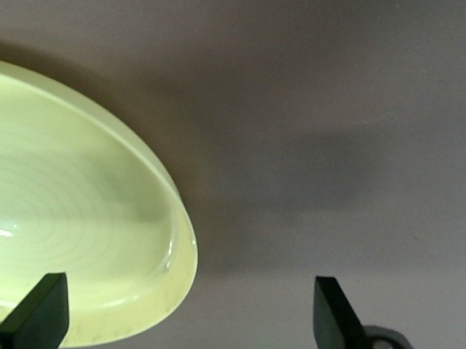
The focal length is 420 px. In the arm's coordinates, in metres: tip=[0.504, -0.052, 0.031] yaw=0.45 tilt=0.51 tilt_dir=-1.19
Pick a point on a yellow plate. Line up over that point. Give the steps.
Yellow plate: at (14, 196)
Going straight down, the gripper lands at: (201, 210)
Gap right in the image ~ -0.086 m
Gap up in the image ~ 0.009 m
Image right, in the arm's axes = (cos(yaw), sin(yaw)) = (cos(0.45), sin(0.45)) = (0.900, 0.435)
Image up, in the arm's axes = (-sin(yaw), cos(yaw)) = (-0.435, 0.900)
Move = gap right * image right + gap up * image up = -0.086 * (0.900, 0.435) + 0.009 * (-0.435, 0.900) = (-0.081, -0.029) m
New position = tip + move = (0.504, -0.052) + (-0.081, -0.029) = (0.423, -0.081) m
Distance to move = sqrt((-0.081)**2 + (-0.029)**2) = 0.086 m
Lined up before moving (within 0.02 m)? 0.086 >= 0.02, so no
